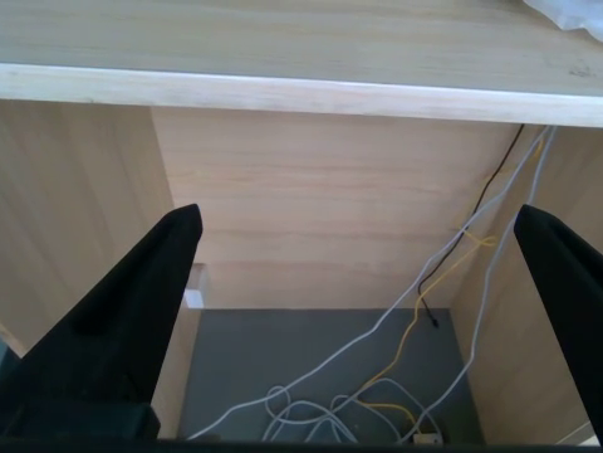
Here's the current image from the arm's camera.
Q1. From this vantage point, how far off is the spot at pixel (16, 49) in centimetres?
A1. 23 cm

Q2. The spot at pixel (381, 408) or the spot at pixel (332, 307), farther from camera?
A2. the spot at pixel (332, 307)

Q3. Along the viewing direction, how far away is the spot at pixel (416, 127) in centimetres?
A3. 77 cm

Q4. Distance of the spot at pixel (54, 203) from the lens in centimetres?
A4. 47 cm

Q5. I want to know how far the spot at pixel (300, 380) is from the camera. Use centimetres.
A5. 106 cm

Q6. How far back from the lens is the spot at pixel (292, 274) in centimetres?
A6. 108 cm

